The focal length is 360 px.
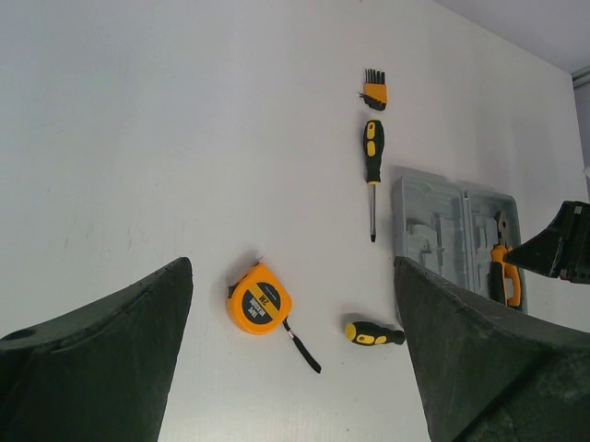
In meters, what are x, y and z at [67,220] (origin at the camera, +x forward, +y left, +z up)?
(0.304, 0.196, 0.001)

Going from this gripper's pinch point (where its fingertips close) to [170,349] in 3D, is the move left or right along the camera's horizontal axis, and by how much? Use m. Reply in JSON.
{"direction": "left", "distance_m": 0.041}

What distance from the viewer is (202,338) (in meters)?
0.339

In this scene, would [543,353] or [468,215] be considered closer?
[543,353]

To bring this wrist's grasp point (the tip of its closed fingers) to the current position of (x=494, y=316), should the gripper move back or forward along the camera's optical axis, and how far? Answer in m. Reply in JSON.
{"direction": "back", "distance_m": 0.065}

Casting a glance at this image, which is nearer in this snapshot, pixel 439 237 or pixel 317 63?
pixel 317 63

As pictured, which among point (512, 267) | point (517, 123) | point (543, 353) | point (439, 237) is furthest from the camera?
point (517, 123)

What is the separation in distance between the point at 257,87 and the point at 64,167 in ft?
0.707

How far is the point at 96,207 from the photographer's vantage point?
0.315 m

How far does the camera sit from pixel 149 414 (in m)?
0.105

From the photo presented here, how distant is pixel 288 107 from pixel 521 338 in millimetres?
396

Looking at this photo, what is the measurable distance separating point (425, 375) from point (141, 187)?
30.1 cm

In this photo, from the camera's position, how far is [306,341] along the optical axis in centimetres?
38.9

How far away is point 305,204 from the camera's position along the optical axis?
1.363ft

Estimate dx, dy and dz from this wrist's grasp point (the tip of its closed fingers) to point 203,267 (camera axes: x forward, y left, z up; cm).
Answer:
(20.1, 9.0, -2.6)

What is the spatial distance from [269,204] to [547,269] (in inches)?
14.61

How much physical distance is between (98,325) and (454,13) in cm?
74.1

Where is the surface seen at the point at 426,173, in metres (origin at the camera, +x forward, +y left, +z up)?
(0.519, -0.187, 0.070)

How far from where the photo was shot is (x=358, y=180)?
0.457 meters

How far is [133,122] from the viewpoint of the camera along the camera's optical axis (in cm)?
34.1

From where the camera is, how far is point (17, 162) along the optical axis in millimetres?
294

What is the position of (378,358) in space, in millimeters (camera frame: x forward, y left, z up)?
(428, -97, -164)

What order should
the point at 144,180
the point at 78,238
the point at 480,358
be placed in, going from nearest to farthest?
the point at 480,358 → the point at 78,238 → the point at 144,180

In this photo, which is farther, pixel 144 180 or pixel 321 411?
pixel 321 411

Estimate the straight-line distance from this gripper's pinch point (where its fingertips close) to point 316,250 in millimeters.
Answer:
265

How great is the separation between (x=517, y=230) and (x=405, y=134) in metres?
0.244

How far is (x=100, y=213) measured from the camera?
316 mm
